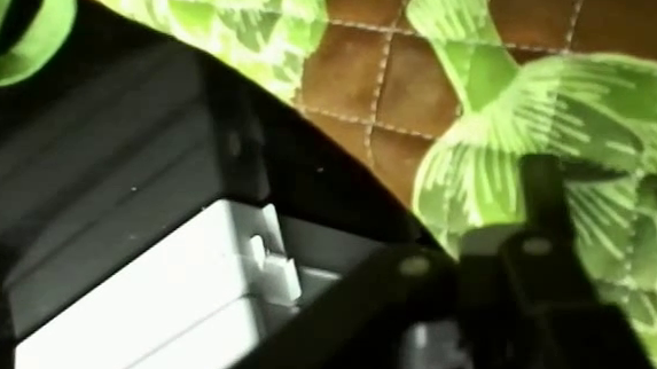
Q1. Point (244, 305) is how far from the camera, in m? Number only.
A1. 0.461

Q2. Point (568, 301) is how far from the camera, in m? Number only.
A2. 0.105

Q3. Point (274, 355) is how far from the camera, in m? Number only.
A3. 0.104

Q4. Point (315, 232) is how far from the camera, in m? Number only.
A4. 0.518

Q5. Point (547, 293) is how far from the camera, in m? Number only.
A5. 0.112

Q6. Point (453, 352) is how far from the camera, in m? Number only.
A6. 0.119

